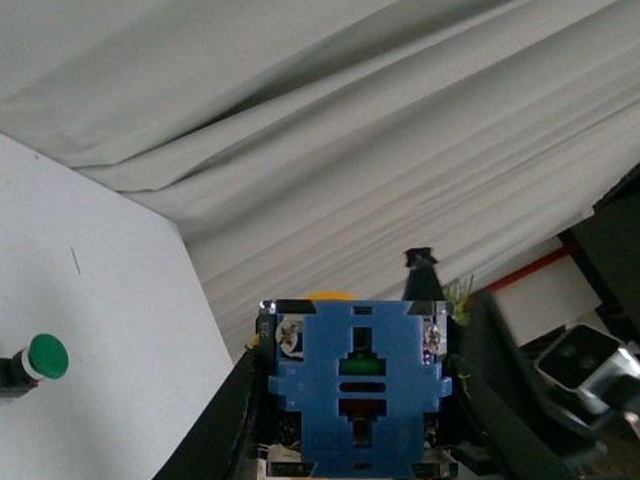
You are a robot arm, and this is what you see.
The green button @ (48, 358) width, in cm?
about 3.7 centimeters
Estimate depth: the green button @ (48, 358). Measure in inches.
about 15.5 inches
